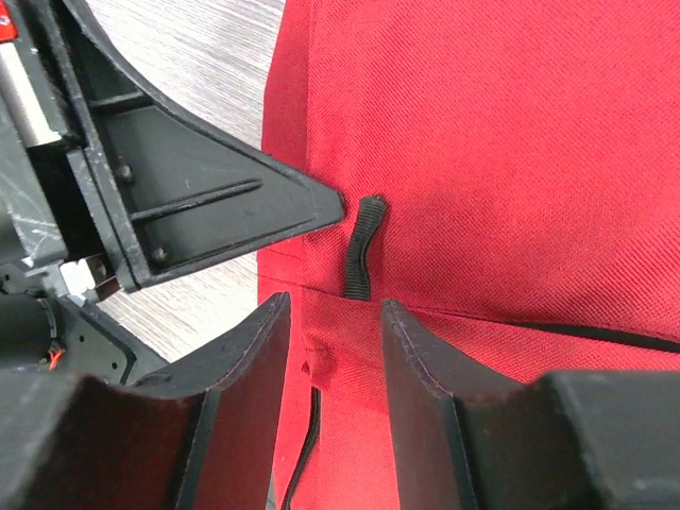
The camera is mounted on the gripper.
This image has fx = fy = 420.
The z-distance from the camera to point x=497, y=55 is 14.5 centimeters.
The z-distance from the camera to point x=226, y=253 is 15.3 centimeters.
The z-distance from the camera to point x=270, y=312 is 12.0 centimeters.
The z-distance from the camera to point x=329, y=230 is 17.4 centimeters.
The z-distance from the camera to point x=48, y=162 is 13.1 centimeters.
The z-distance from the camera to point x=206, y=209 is 15.4 centimeters.
